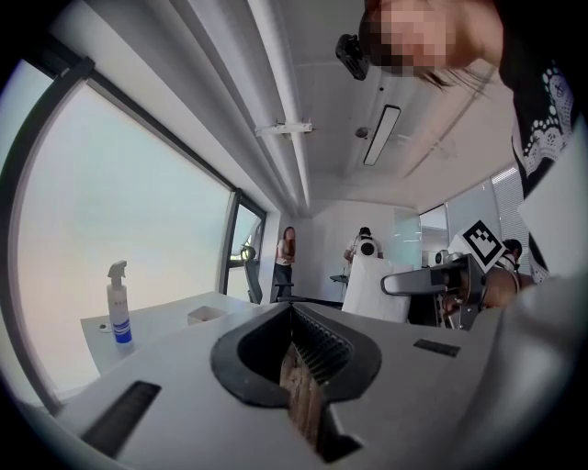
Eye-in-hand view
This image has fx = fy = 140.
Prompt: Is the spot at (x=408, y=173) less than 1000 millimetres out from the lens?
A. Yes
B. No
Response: B.

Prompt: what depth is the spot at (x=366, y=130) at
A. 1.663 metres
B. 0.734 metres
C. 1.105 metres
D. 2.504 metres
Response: A.

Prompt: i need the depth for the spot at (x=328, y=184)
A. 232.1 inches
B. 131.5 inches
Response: B.

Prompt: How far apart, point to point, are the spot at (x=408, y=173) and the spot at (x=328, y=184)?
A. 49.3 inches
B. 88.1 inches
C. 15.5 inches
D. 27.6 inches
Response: B.

